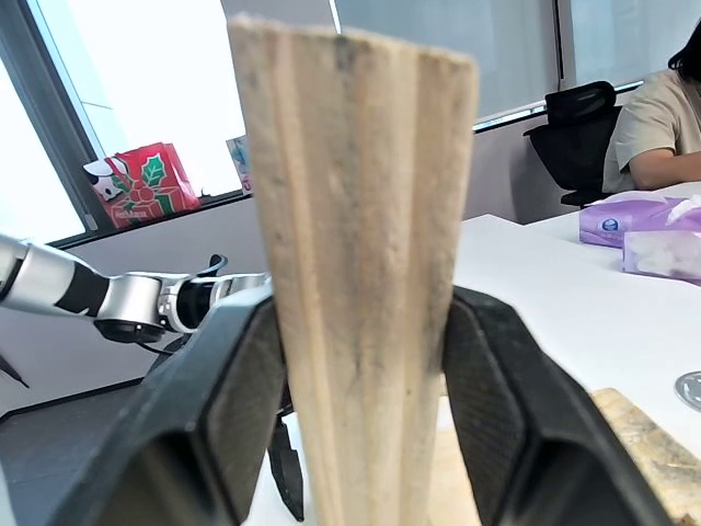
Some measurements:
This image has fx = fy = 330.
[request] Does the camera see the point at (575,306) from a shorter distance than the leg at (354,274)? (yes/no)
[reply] no
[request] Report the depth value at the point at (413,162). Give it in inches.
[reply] 2.6 in
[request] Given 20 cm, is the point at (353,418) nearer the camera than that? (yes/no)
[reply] yes
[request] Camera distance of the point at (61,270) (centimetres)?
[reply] 30.8 cm
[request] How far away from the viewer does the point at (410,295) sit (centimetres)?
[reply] 7.4 cm
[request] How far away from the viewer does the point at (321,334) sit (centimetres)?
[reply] 7.6 cm
